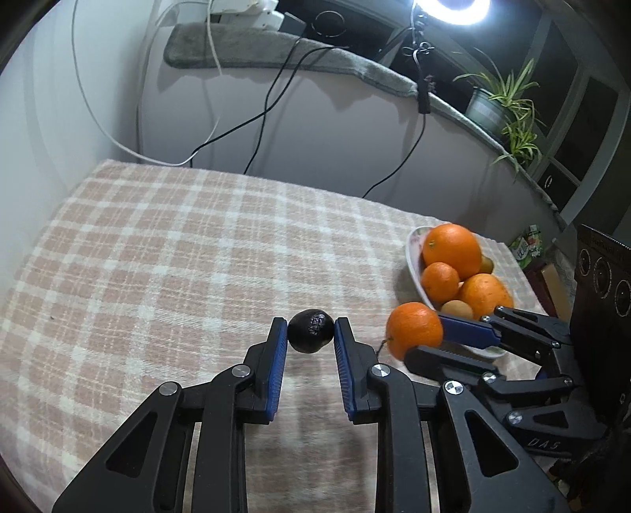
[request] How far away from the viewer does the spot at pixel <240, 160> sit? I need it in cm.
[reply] 41.3 cm.
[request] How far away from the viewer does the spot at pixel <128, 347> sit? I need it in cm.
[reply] 11.4 cm.
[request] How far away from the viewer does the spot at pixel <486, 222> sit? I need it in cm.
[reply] 61.9 cm.
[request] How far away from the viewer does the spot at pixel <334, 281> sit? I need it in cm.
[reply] 21.1 cm.
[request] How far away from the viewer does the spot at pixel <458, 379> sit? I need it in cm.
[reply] 9.3 cm.
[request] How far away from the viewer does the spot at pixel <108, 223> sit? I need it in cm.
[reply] 16.5 cm.
